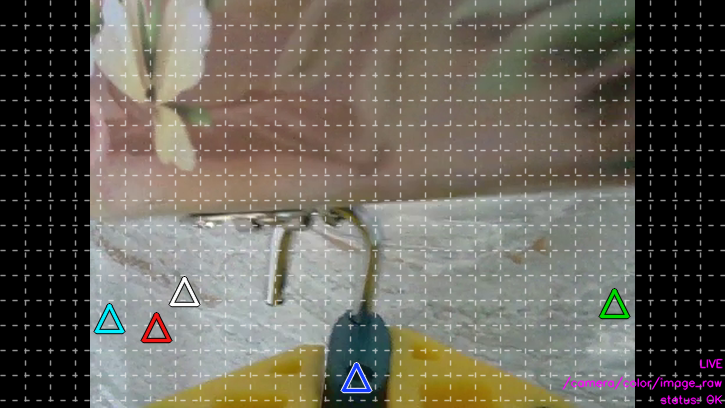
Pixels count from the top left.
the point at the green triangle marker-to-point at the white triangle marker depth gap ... 4.4 inches
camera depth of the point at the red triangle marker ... 9.9 inches
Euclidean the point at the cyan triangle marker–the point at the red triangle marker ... 2.2 inches
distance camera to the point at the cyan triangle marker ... 11.1 inches
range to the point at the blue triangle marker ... 3.0 inches
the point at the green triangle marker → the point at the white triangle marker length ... 7.4 inches
